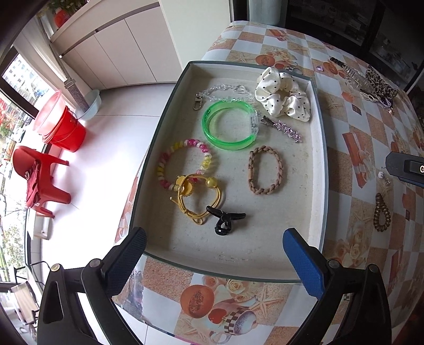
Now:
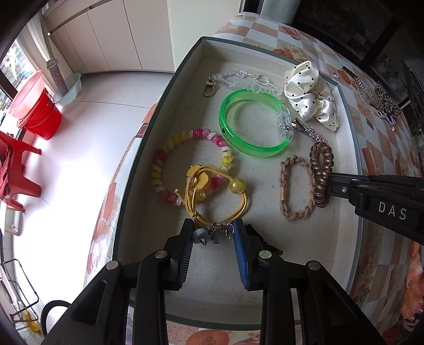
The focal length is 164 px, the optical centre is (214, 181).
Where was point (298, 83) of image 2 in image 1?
[263, 87]
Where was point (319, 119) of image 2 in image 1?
[288, 114]
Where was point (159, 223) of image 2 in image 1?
[164, 198]
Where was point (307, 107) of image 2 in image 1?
[272, 105]
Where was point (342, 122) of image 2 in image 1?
[314, 112]
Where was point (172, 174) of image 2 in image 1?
[172, 166]
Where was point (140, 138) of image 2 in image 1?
hidden
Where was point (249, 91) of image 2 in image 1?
[224, 102]
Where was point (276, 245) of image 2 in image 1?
[247, 214]
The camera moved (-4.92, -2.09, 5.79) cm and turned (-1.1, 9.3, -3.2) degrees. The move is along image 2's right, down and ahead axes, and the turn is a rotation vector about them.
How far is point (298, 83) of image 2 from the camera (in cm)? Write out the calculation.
In image 1: (263, 87)
Lens distortion: too large to triangulate
Depth ≈ 13.9 cm
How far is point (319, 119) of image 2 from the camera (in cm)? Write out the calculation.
In image 1: (288, 114)
Lens distortion: too large to triangulate
Depth ≈ 15.6 cm
